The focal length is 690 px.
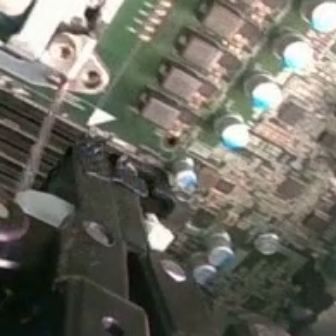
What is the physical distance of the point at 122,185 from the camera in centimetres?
15.1

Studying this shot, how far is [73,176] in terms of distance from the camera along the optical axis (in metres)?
0.14

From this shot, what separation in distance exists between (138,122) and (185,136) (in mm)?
15

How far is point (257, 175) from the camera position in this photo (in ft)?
0.75

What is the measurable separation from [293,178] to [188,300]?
121 millimetres

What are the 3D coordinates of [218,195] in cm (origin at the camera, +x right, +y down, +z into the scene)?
(1.6, 0.9, 23.0)

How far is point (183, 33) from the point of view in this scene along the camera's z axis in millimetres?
202

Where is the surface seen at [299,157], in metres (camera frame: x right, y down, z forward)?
(0.040, -0.003, 0.227)

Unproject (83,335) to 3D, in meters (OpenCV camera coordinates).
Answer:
(-0.010, 0.021, 0.084)

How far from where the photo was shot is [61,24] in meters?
0.19

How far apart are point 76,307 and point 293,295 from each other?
17.3 centimetres

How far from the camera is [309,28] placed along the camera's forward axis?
0.21m

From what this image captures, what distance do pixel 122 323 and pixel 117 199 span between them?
0.173ft

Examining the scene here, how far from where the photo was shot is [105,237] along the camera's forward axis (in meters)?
0.12

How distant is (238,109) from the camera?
8.51 inches

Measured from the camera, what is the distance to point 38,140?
21.1 cm
